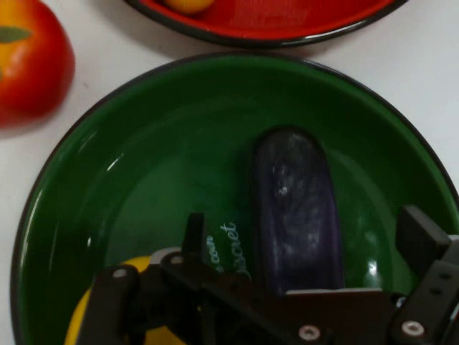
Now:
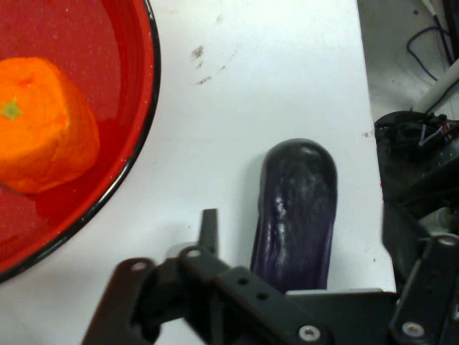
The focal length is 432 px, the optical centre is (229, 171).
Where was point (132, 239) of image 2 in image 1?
[428, 26]
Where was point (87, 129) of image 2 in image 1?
out of view
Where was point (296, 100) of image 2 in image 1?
out of view
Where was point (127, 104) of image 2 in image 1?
out of view
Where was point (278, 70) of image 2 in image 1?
out of view
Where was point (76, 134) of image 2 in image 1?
out of view
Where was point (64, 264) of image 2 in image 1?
[374, 44]
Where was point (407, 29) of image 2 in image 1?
out of view
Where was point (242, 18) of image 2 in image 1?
out of view
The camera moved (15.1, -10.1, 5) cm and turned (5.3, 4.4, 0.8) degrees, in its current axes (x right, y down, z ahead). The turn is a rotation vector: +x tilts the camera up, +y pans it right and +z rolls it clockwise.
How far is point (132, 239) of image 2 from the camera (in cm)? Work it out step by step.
Match in image 1: (428, 26)
Lens distortion: small
Corrected for the turn = (428, 26) rotated by (-5.3, -4.4, -0.8) degrees = (383, 71)
Parallax in x = 383 - 132 = 251 px
Pixels from centre = 383 - 229 = 154 px
Depth = (focal length * move right - pixels from centre * move ahead) / parallax = (432 * 15.1 - 154 * 5) / 251 = (6523.2 - 770) / 251 = 5753.2 / 251 = 22.9 cm
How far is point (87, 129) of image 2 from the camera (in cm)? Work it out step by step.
Match in image 1: out of view, so can't triangulate
Estimated depth ≈ 22.3 cm
